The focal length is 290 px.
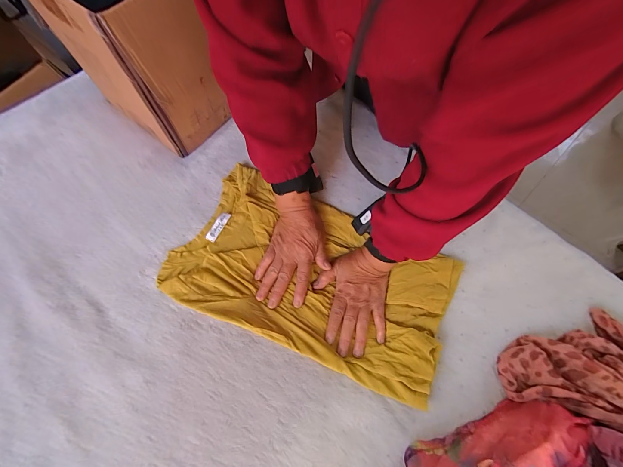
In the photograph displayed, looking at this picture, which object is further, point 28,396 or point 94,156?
point 94,156

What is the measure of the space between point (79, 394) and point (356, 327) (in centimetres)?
39.9

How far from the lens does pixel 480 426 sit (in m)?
0.374

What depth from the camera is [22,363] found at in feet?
1.384

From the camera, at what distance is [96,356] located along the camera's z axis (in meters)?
0.424

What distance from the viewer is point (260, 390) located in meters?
0.405

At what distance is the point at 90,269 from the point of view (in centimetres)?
48.2

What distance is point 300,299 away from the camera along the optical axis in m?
0.463

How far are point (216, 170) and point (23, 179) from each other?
1.181 ft

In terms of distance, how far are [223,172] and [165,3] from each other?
0.827 ft

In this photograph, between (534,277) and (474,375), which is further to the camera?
(534,277)

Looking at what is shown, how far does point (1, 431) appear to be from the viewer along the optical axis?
0.389 m

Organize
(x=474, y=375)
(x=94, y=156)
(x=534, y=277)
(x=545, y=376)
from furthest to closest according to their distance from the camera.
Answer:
(x=94, y=156) > (x=534, y=277) > (x=474, y=375) > (x=545, y=376)

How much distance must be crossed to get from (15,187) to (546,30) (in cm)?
78.2

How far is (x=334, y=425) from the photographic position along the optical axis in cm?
39.0

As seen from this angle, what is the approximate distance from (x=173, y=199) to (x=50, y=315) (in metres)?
0.252

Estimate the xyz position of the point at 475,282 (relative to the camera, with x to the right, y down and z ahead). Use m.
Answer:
(0.256, 0.077, 0.460)

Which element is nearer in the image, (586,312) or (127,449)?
(127,449)

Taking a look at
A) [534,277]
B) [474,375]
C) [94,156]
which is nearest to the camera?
[474,375]

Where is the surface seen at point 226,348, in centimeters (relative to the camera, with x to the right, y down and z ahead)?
(-12.3, 16.7, 42.6)

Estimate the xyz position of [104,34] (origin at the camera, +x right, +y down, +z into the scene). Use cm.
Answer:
(-24.9, -24.0, 35.4)

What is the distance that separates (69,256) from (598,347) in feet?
2.629

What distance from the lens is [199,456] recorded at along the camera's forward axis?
0.378 m
